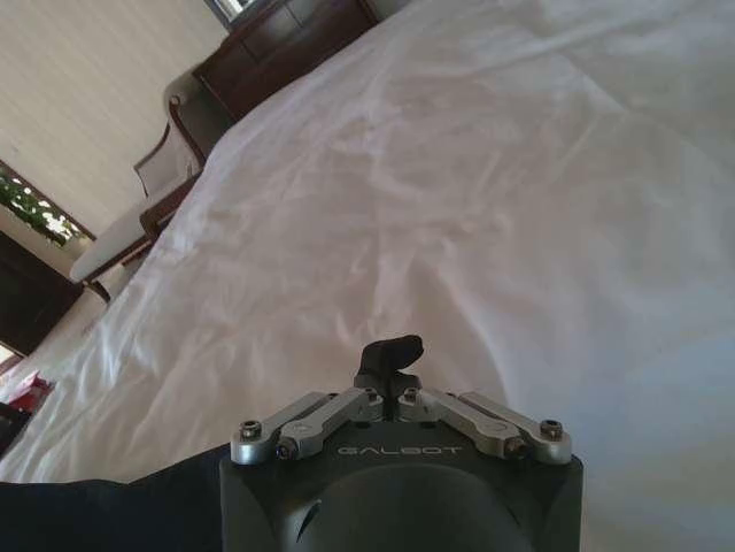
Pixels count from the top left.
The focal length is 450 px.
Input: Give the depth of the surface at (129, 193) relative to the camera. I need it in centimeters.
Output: 399 centimeters
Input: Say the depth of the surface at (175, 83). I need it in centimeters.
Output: 279 centimeters
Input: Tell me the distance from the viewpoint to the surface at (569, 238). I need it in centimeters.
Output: 28 centimeters
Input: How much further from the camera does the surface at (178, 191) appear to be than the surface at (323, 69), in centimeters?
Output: 49 centimeters
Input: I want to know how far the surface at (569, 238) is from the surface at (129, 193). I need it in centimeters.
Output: 437 centimeters
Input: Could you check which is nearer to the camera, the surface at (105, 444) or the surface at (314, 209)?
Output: the surface at (105, 444)
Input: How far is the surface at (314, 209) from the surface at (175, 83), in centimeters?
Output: 270 centimeters
